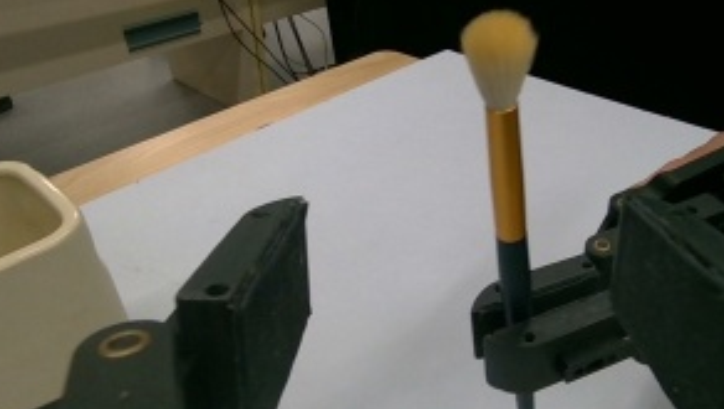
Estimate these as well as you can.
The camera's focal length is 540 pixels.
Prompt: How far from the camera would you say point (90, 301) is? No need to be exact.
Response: 9 in

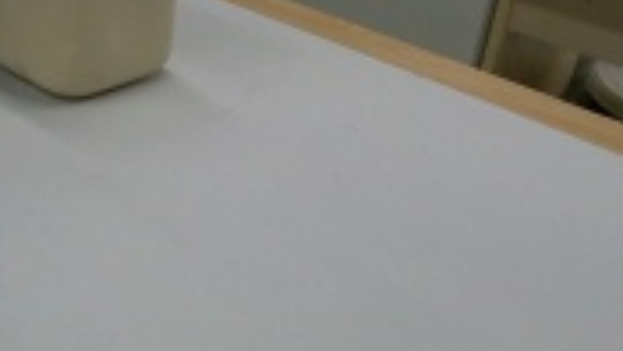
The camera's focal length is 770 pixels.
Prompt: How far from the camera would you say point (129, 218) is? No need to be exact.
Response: 12 in

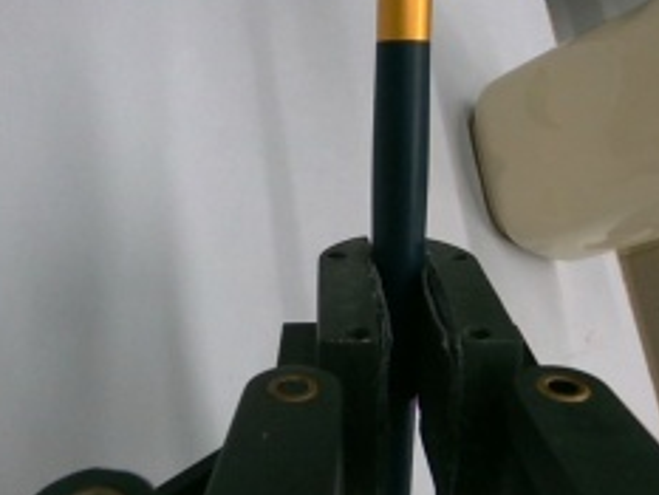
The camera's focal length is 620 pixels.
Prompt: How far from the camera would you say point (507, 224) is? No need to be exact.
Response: 10 in

